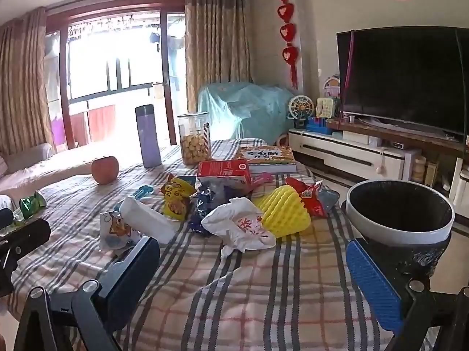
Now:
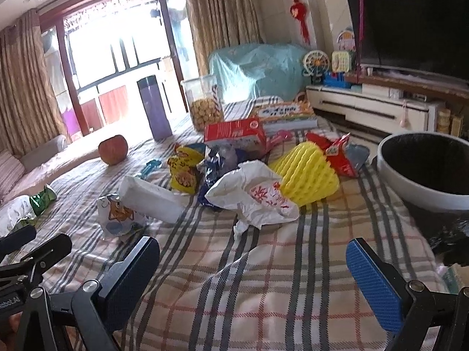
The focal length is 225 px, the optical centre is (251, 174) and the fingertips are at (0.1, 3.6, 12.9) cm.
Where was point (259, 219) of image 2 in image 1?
[243, 245]
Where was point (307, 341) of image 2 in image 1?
[281, 341]
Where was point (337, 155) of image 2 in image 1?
[311, 198]
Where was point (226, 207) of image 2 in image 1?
[216, 233]
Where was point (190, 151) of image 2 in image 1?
[182, 182]
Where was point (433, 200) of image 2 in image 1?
[391, 237]
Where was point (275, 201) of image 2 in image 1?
[257, 231]
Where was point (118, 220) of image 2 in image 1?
[117, 235]
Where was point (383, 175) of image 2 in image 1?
[349, 216]
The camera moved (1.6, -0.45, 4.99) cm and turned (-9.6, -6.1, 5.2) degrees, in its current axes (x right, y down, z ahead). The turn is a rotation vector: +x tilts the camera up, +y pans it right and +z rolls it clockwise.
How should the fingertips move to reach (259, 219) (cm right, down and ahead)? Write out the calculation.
Match in image 1: (243, 245)
Lens distortion: too large to triangulate
Depth by eye ≈ 20.4 cm
Right of the camera = (x - centre x) · depth / focal length = (259 - 251) · 20.4 / 225 = 0.7 cm
Down from the camera = (y - centre y) · depth / focal length = (219 - 174) · 20.4 / 225 = 4.1 cm
From the fingertips = (right, down, depth) - fingertips = (0.7, 4.1, 20.4) - (0.1, 3.6, 12.9) = (0.6, 0.5, 7.5) cm
Between the fingers? no
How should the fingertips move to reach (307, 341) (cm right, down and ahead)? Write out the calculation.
Match in image 1: (281, 341)
Lens distortion: large, but it mostly cancels out here
Without the rotation = (281, 341) rotated by (9.6, 6.1, -5.2) degrees = (314, 287)
Shift in y = 287 - 341 = -54 px
Pixels from centre = 287 - 174 = 113 px
Depth = (focal length · move down - pixels from centre · move ahead) / shift = (225 · (-0.45) - 113 · 4.99) / (-54) = (-101.25 - 563.87) / (-54) = -665.12 / (-54) = 12.3 cm
Right of the camera ≈ 4.0 cm
Down from the camera ≈ 11.9 cm
From the fingertips = (right, down, depth) - fingertips = (4.0, 11.9, 12.3) - (0.1, 3.6, 12.9) = (3.9, 8.3, -0.6) cm
Between the fingers? no
